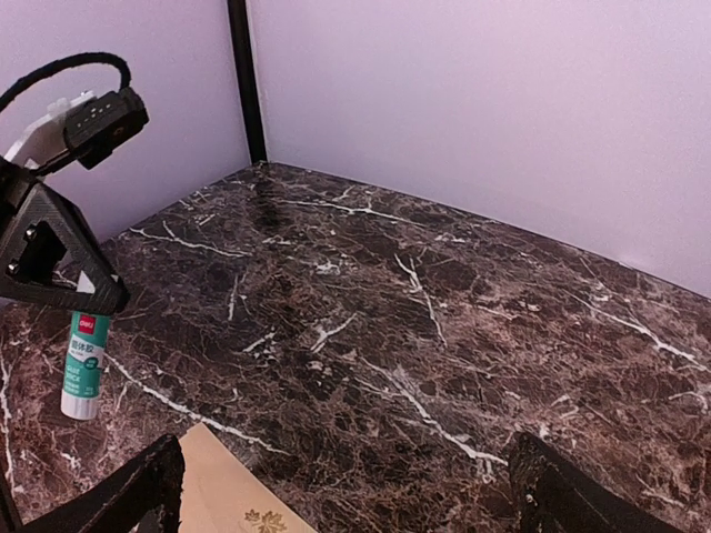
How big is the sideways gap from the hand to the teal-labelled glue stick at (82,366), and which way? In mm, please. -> 152 millimeters left
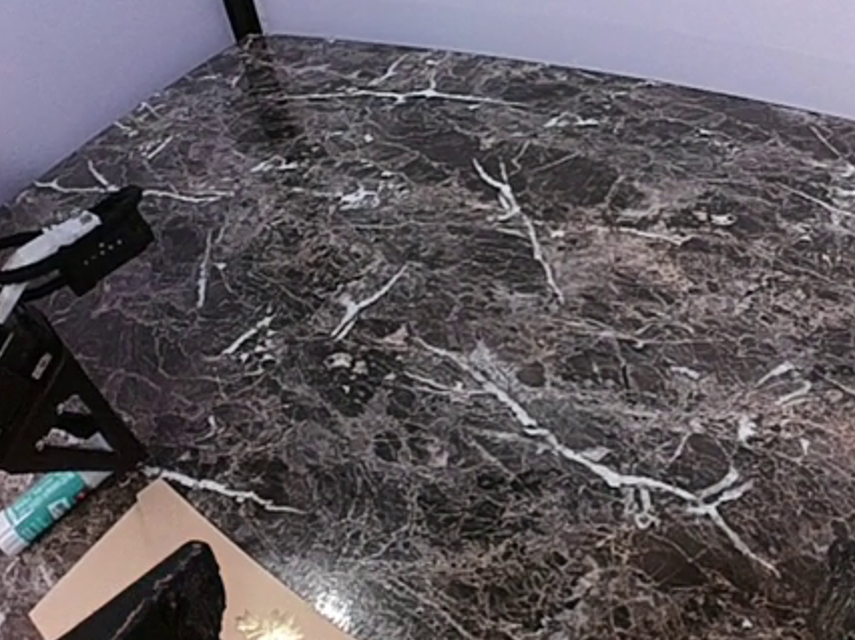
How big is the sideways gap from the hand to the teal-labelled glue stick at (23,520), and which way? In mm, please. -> 264 millimeters left
